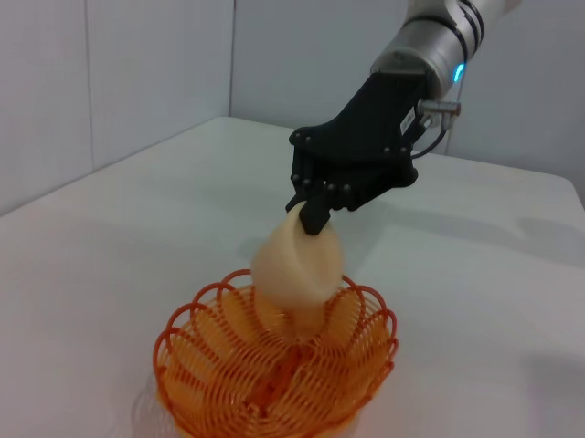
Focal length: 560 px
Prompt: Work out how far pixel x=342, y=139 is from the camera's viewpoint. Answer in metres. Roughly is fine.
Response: About 0.41 m.

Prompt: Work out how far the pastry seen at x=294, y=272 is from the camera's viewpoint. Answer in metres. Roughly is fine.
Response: About 0.36 m.

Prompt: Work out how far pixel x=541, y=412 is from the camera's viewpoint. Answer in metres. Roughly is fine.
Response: About 0.37 m.

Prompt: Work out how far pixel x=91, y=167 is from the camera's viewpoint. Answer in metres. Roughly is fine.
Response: About 0.66 m.

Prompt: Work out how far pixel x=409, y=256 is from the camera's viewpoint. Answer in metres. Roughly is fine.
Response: About 0.56 m.

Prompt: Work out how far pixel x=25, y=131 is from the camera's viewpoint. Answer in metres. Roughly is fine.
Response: About 0.54 m.

